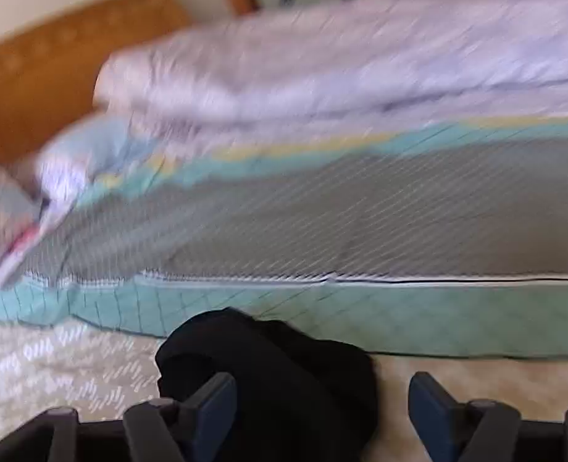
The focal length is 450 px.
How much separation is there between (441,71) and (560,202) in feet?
1.536

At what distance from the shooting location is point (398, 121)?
70.3 cm

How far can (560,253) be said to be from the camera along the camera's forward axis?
13.42 inches

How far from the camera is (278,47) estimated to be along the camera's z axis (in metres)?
1.134

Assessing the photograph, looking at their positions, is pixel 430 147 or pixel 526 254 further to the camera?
pixel 430 147

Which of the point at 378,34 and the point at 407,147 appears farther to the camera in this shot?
the point at 378,34

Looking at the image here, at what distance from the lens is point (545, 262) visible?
340 millimetres

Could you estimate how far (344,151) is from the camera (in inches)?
26.35

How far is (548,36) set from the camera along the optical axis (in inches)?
26.50

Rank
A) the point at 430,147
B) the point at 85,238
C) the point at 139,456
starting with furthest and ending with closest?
the point at 85,238 > the point at 430,147 > the point at 139,456

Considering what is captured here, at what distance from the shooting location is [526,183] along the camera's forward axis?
441 millimetres

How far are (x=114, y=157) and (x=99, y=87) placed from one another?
1.309 feet

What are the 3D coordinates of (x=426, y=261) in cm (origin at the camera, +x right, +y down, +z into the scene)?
(12.7, 2.6, 40.1)

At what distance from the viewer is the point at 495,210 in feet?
1.390

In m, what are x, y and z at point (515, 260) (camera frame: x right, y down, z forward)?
(0.195, 0.023, 0.358)

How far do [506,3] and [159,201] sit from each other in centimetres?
74.8

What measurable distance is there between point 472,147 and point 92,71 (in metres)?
1.193

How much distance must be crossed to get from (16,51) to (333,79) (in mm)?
932

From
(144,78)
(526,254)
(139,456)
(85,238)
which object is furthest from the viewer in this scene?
(144,78)

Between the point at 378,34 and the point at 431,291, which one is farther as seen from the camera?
the point at 378,34

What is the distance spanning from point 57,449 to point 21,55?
54.89 inches

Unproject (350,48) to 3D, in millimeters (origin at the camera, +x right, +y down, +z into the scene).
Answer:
(140, -403, 955)

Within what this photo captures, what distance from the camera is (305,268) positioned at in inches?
18.05
